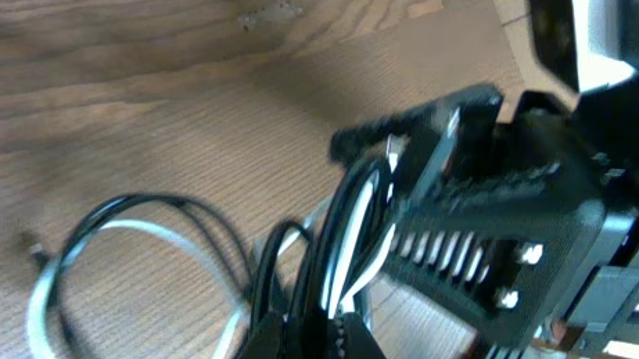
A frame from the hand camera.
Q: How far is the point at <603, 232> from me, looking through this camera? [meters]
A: The camera is 0.133 m from the point at <603, 232>.
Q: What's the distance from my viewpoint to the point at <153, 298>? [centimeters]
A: About 30.0 cm.
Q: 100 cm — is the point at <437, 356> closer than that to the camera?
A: yes
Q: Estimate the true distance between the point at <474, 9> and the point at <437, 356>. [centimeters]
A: Around 52.7 cm.
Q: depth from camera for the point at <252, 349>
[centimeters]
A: Somewhere near 7.5 cm.
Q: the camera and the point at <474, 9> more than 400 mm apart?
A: yes
